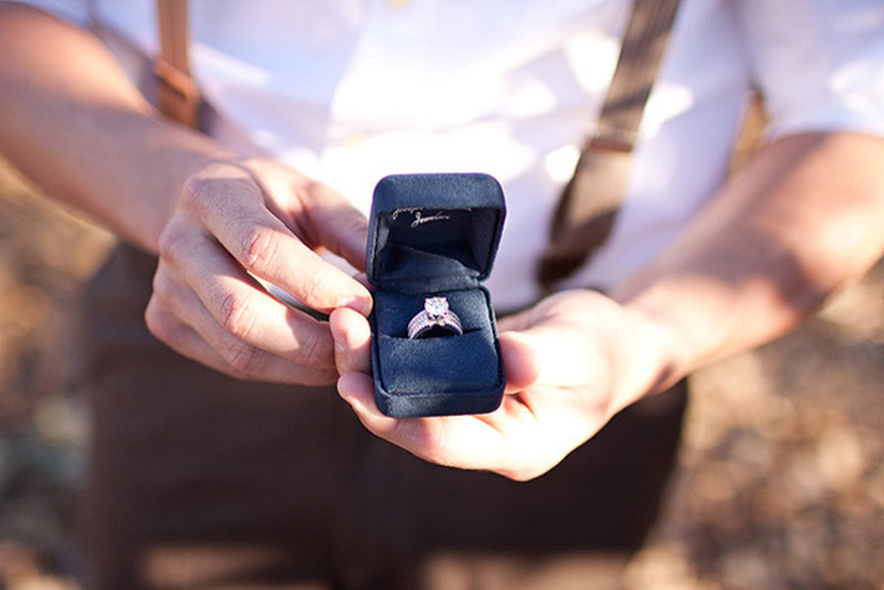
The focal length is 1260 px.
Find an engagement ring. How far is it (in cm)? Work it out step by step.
Pixel: (435, 319)
Endpoints: (408, 323), (455, 314)
Span in the image = sqrt((455 - 408)^2 + (323 - 314)^2) = 48 px
Actual span: about 1.9 cm
Depth = focal length * actual span / span in the image = 1260 * 1.9 / 48 = 49.9 cm
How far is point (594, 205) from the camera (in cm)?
59.5
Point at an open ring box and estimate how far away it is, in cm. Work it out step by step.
Pixel: (423, 269)
Endpoints: (435, 174), (435, 413)
Span in the image = 413 - 174 = 239 px
Actual span: about 9.5 cm
Depth = focal length * actual span / span in the image = 1260 * 9.5 / 239 = 50.1 cm
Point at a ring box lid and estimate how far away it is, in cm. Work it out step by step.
Pixel: (433, 232)
Endpoints: (367, 258), (503, 202)
Span in the image = sqrt((503 - 367)^2 + (258 - 202)^2) = 147 px
Actual span: about 6.1 cm
Depth = focal length * actual span / span in the image = 1260 * 6.1 / 147 = 52.3 cm
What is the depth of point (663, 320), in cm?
55.1
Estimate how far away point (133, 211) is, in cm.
56.5
